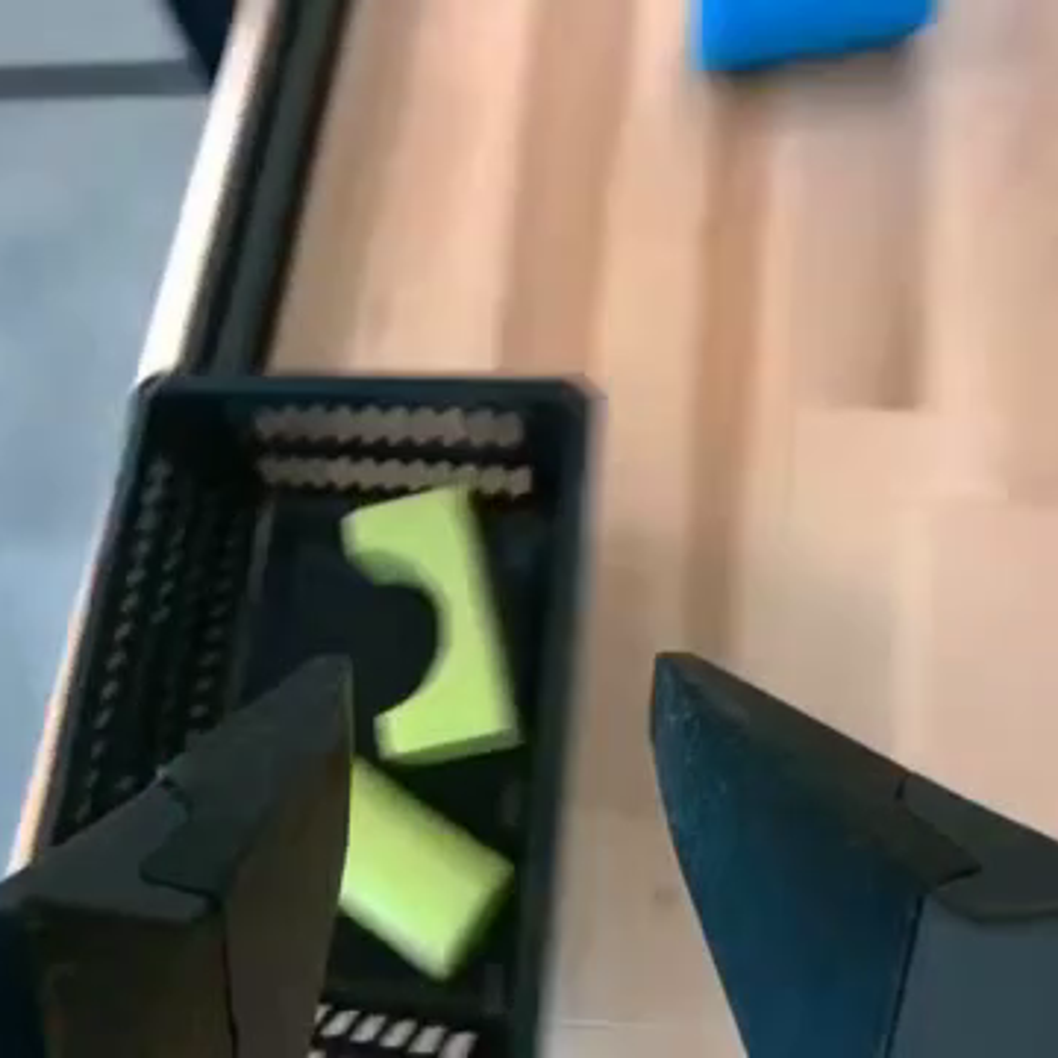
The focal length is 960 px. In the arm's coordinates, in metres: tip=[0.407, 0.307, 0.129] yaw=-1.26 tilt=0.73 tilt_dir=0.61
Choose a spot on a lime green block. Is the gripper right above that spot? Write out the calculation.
Lime green block: at (424, 880)
Spot straight below the gripper: (613, 795)
Offset right in the picture ≈ -0.041 m
Offset up in the picture ≈ -0.020 m
Picture right, in the arm's axes = (cos(yaw), sin(yaw)) = (cos(-1.26), sin(-1.26)) = (0.306, -0.952)
Picture up, in the arm's axes = (-sin(yaw), cos(yaw)) = (0.952, 0.306)
Move = offset right * picture right + offset up * picture up = -0.041 * (0.306, -0.952) + (-0.020) * (0.952, 0.306) = (-0.032, 0.033) m
Goal = tip + move = (0.407, 0.307) + (-0.032, 0.033) = (0.375, 0.340) m
Distance to move = sqrt((-0.032)^2 + 0.033^2) = 0.046 m
Lined up (within 0.02 m)? 0.046 >= 0.02, so no
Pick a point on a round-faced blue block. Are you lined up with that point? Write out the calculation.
Round-faced blue block: at (736, 48)
Spot straight below the gripper: (613, 795)
Offset right in the picture ≈ 0.051 m
Offset up in the picture ≈ 0.211 m
Picture right, in the arm's axes = (cos(yaw), sin(yaw)) = (cos(-1.26), sin(-1.26)) = (0.306, -0.952)
Picture up, in the arm's axes = (-sin(yaw), cos(yaw)) = (0.952, 0.306)
Move = offset right * picture right + offset up * picture up = 0.051 * (0.306, -0.952) + 0.211 * (0.952, 0.306) = (0.216, 0.016) m
Goal = tip + move = (0.407, 0.307) + (0.216, 0.016) = (0.623, 0.323) m
Distance to move = sqrt(0.216^2 + 0.016^2) = 0.217 m
Lined up (within 0.02 m)? 0.217 >= 0.02, so no
